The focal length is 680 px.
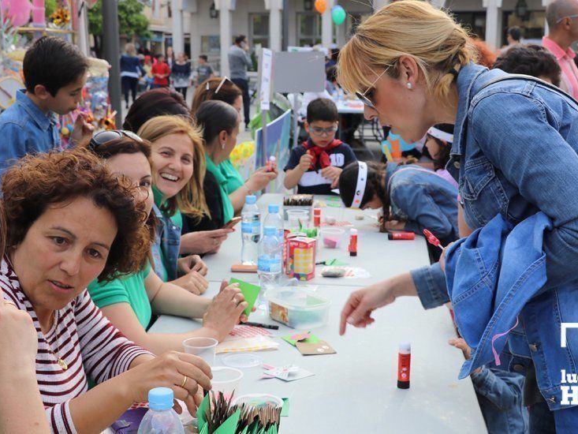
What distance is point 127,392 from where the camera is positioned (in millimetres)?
1588

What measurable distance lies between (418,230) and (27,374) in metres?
3.19

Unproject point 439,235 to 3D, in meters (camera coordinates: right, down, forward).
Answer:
(0.88, 0.11, 3.97)

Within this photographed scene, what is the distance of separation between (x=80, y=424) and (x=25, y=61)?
3070 millimetres

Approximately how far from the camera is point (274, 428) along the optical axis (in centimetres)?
140

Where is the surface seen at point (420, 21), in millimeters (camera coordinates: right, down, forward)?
(331, -491, 1704)

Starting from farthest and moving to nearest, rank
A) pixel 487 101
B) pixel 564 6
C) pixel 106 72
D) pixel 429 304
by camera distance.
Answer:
1. pixel 106 72
2. pixel 564 6
3. pixel 429 304
4. pixel 487 101

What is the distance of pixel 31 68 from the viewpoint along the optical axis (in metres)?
4.05

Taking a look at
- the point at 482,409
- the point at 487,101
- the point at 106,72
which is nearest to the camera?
the point at 487,101

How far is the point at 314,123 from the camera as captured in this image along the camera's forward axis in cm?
570

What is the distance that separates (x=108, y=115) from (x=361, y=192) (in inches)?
96.8

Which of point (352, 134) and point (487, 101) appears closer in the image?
point (487, 101)

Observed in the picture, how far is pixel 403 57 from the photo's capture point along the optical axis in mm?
1706

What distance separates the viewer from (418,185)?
4.00 metres

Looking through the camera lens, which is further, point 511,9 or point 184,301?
point 511,9

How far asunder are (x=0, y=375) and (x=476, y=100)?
115 centimetres

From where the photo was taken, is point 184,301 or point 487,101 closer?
point 487,101

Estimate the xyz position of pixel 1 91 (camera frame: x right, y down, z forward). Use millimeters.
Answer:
(-2652, -1156, 6392)

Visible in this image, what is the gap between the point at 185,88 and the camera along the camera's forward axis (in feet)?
75.6

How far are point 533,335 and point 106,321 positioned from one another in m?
1.21

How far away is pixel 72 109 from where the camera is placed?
426 cm

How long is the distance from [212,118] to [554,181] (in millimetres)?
3215

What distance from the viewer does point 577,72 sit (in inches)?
199
